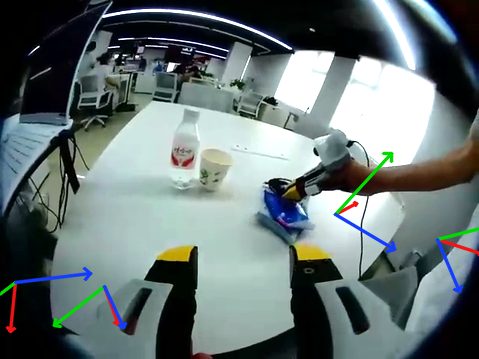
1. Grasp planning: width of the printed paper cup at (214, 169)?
approx. 6.0 centimeters
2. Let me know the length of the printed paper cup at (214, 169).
approx. 9.5 centimeters
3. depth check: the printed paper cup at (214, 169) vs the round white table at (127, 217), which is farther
the printed paper cup
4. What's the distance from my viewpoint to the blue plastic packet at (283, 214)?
approx. 34.3 centimeters
